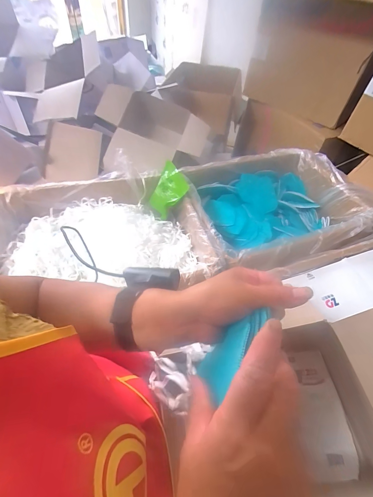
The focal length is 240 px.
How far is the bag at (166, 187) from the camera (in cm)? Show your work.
Endpoints: (179, 171), (159, 217)
Physical size ≈ 16.2 cm
Size in pixels = √((179 - 159)² + (217 - 171)²) = 50 px
Depth = focal length × physical size / size in pixels = 240 × 16.2 / 50 = 77.8 cm
